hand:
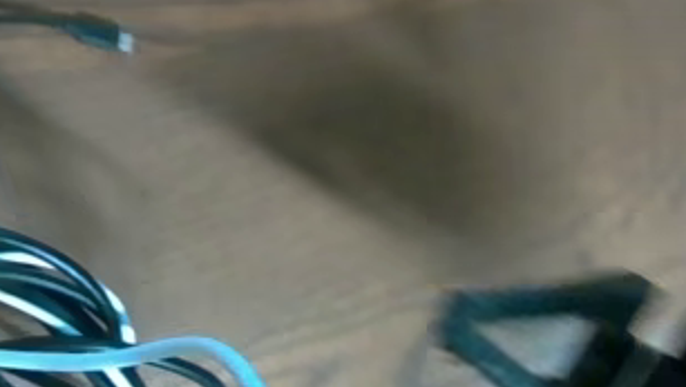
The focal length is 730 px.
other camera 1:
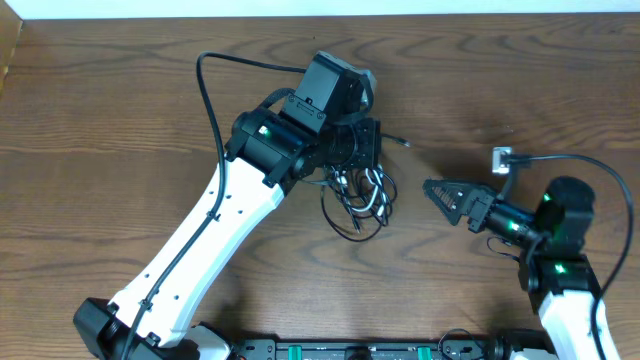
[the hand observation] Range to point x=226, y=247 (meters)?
0.374 m
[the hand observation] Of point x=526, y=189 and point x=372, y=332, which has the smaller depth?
point x=372, y=332
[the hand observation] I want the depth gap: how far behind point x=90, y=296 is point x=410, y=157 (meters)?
0.149 m
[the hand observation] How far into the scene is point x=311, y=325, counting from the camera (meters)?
0.399 m
